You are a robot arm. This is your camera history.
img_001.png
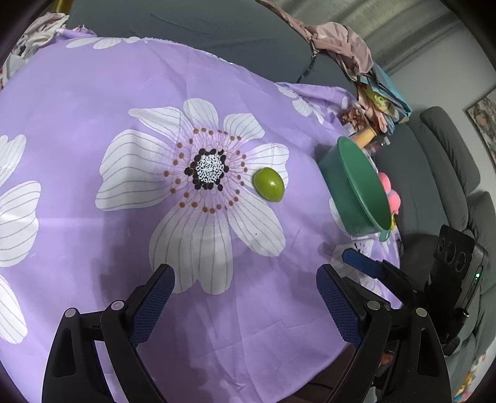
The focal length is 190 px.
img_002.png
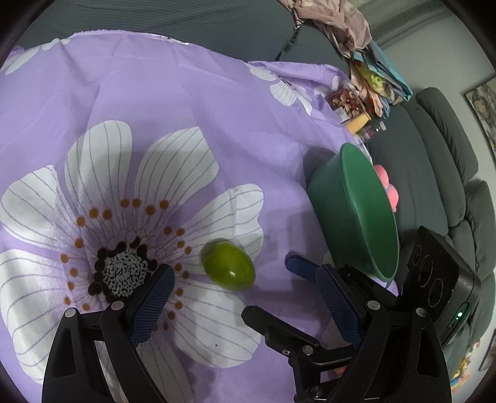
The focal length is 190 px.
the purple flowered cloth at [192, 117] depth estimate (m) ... 0.167
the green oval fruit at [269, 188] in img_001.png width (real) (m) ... 0.045
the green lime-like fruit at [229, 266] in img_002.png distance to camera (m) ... 0.129
